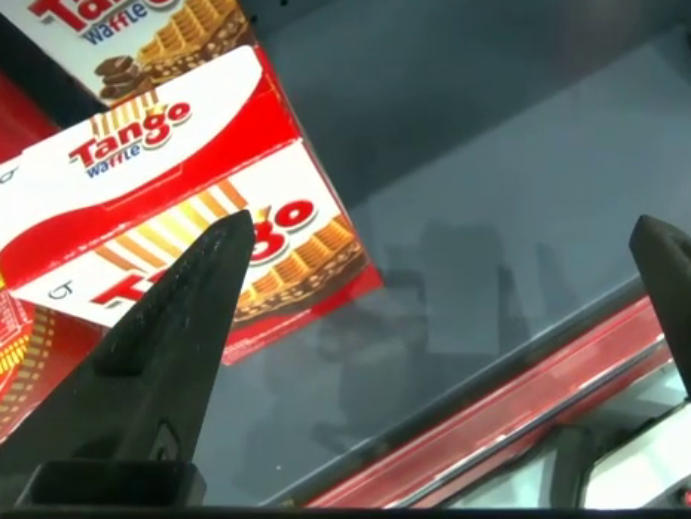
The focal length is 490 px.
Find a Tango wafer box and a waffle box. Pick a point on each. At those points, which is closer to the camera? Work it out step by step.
Tango wafer box: at (115, 191), depth ≈ 14.7 cm
Waffle box: at (6, 347), depth ≈ 17.0 cm
Compare the depths: 14.7 < 17.0
Closer: Tango wafer box
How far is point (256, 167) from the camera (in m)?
0.148
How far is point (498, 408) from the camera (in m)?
0.251
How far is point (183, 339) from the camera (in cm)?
8.9
